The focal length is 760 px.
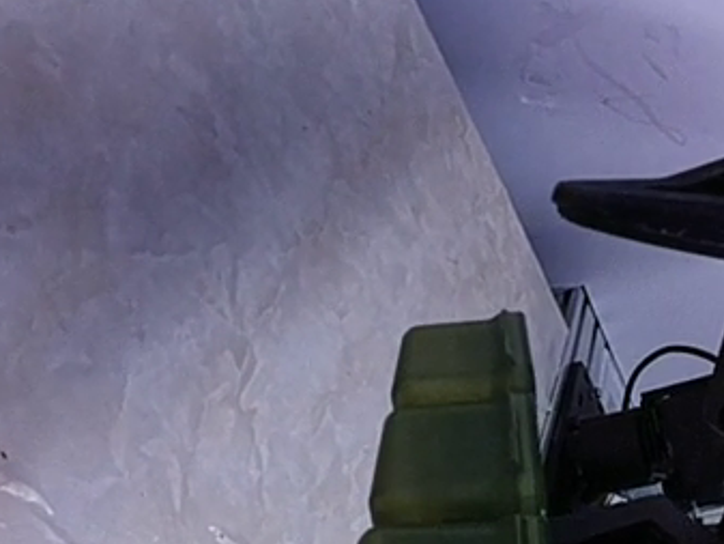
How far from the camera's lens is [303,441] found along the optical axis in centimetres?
32.2

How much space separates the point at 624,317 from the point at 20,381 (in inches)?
25.78

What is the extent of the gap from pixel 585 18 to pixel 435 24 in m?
0.14

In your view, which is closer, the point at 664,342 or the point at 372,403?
the point at 372,403

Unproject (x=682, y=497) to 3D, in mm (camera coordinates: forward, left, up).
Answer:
(495, -225, -165)

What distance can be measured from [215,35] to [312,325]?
14.5cm

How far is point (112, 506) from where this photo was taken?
23.2cm

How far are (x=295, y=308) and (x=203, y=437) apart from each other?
0.293 ft

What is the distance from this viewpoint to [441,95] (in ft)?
1.88

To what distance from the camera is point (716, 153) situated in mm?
632

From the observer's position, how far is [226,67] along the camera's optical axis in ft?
1.15

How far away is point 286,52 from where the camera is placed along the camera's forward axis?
0.40m

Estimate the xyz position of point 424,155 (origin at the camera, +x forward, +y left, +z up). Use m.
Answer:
(0.510, -0.042, 0.078)

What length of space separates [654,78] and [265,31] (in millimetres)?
390

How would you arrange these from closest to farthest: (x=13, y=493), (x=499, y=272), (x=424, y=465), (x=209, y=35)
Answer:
(x=424, y=465) → (x=13, y=493) → (x=209, y=35) → (x=499, y=272)

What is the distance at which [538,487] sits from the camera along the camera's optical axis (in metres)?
0.10

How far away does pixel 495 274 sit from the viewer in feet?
1.83

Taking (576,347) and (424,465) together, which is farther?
(576,347)

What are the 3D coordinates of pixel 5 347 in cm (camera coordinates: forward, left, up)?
(21.6, 10.9, -2.4)

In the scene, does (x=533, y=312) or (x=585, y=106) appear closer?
(x=533, y=312)

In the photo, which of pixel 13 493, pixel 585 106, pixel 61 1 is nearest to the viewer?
pixel 13 493

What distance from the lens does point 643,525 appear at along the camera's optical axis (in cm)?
16.8

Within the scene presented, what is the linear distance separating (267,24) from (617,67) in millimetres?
368
